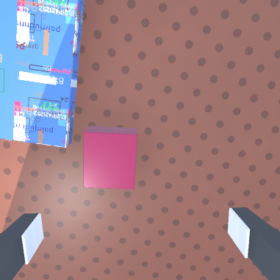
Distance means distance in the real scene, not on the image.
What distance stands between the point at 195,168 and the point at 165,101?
0.263 feet

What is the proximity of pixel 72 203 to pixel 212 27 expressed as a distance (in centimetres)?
23.1

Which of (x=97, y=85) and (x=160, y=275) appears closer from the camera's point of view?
(x=97, y=85)

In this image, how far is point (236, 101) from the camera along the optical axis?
23.3 cm

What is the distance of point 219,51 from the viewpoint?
0.727 feet

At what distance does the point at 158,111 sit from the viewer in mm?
232

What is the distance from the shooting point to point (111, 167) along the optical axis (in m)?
0.208

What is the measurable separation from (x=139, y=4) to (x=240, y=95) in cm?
13.1

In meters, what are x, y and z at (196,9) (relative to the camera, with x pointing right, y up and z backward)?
(0.052, 0.122, -0.212)

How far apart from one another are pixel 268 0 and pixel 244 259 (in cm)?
27.9

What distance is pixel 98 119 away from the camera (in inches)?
9.08

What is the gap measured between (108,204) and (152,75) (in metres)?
0.147

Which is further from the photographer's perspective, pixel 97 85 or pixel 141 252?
pixel 141 252

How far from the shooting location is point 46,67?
196 millimetres

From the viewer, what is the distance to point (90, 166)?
0.678 ft

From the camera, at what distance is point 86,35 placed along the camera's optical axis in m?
0.213

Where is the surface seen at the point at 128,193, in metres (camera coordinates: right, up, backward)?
(-0.013, -0.060, -0.250)

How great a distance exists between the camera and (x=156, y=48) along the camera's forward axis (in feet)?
0.716

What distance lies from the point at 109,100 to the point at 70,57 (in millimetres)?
54

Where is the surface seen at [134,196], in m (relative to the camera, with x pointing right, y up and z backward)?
(-0.006, -0.063, -0.251)
